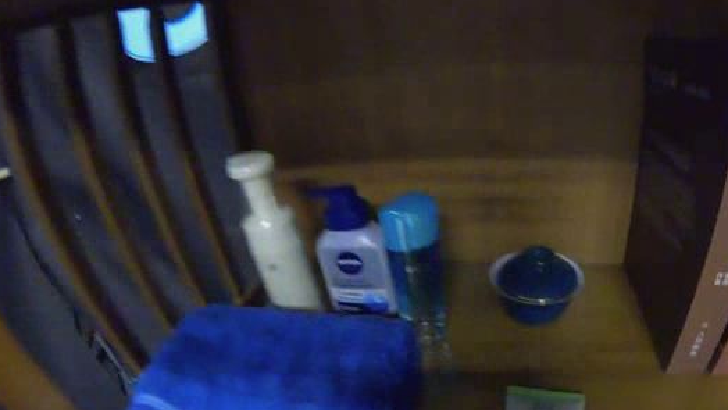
How far away does the surface at x=589, y=210 sit from the point where this was shot? -> 15.2 in
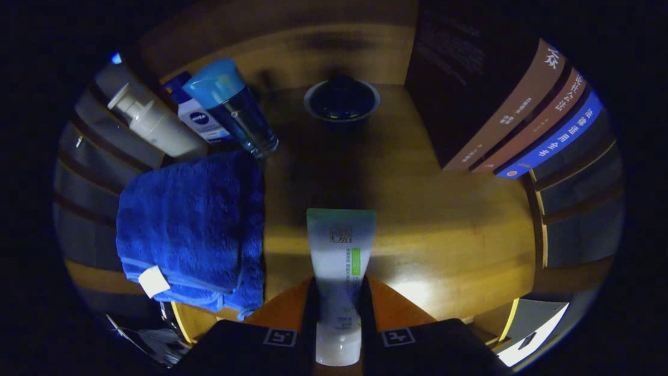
How far away does the white tube at x=339, y=267 sit from the point where this was shot? -> 4.7 in
